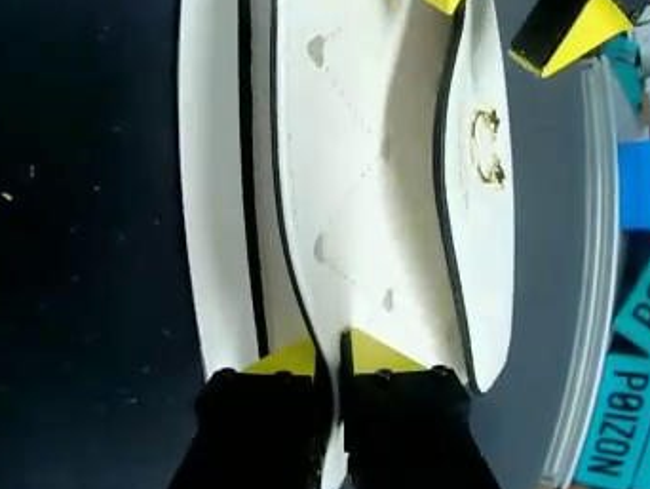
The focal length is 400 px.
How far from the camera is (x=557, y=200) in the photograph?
1.149ft

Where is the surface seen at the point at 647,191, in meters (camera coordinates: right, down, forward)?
(0.659, -0.078, 0.628)

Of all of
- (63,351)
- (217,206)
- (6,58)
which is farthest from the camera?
(217,206)

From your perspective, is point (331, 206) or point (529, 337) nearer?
point (331, 206)

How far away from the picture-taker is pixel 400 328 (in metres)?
0.13

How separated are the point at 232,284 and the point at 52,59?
0.09 metres

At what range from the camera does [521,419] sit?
0.34 m

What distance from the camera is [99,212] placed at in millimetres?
103

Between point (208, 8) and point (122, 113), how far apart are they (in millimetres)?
46

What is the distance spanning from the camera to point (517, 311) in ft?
0.96

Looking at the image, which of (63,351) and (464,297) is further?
(464,297)

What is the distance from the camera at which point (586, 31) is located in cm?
9.6

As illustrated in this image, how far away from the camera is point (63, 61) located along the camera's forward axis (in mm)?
89

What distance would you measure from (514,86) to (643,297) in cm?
67.0

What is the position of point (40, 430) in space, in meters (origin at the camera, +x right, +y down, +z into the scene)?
(-0.086, 0.062, 0.092)

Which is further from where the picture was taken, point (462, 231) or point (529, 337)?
point (529, 337)

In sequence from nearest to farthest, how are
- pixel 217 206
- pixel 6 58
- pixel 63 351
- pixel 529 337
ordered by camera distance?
pixel 6 58, pixel 63 351, pixel 217 206, pixel 529 337

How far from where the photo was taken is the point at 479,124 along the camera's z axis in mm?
127

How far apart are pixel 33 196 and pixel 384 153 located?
10.3 cm

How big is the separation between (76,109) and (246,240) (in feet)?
0.22

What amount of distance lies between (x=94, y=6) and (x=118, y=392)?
0.12 m

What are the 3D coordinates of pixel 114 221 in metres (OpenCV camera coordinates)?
(-0.061, -0.005, 0.106)

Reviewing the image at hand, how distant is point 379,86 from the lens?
109 millimetres
